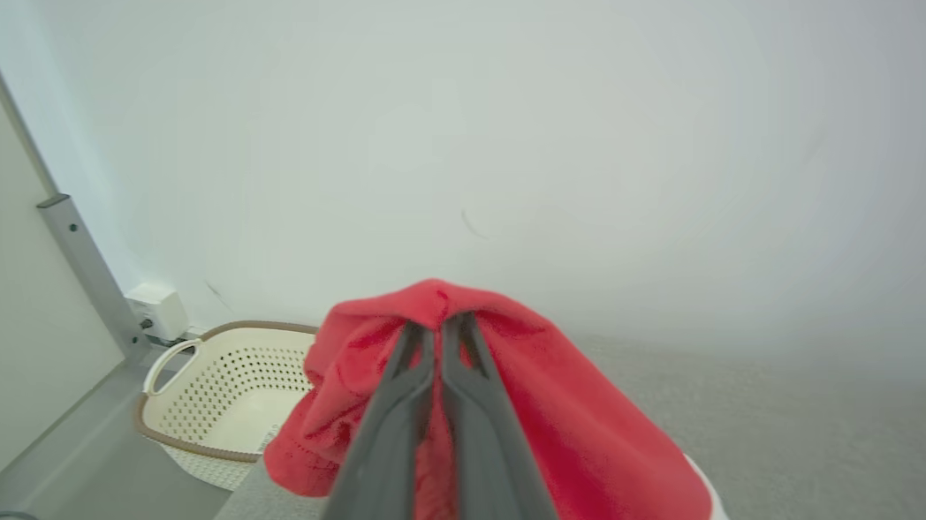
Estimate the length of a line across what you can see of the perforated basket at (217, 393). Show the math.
Real size: about 21.5 cm
Opposite edges: (172, 456), (270, 323)
Apparent size = sqrt((270 - 172)^2 + (456 - 323)^2) = 165 px
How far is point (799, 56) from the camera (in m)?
0.298
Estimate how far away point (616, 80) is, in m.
0.350
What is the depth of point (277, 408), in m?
0.712
